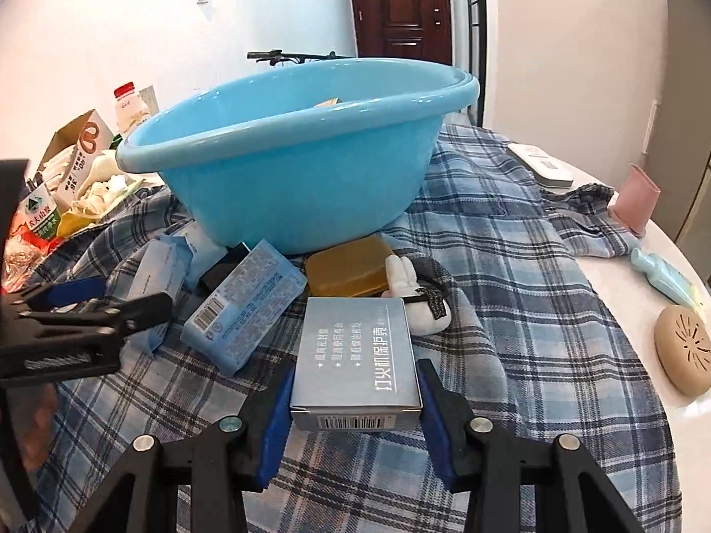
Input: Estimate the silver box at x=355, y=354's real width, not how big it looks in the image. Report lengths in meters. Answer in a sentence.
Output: The true width of the silver box at x=355, y=354 is 0.045 meters.
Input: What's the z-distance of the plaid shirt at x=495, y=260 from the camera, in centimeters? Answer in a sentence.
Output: Measured from the camera, the plaid shirt at x=495, y=260 is 21.2 centimeters away.
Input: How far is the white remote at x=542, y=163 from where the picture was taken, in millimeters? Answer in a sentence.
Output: The camera sees the white remote at x=542, y=163 at a depth of 299 millimeters.
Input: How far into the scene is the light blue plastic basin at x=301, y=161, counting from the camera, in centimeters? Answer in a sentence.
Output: The distance from the camera to the light blue plastic basin at x=301, y=161 is 14.5 centimeters.
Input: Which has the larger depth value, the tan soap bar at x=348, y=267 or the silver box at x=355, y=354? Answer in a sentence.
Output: Comparing the tan soap bar at x=348, y=267 with the silver box at x=355, y=354, the object at greater depth is the tan soap bar.
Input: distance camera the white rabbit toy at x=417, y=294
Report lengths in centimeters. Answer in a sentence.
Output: From where the picture was taken, the white rabbit toy at x=417, y=294 is about 17.6 centimeters away.
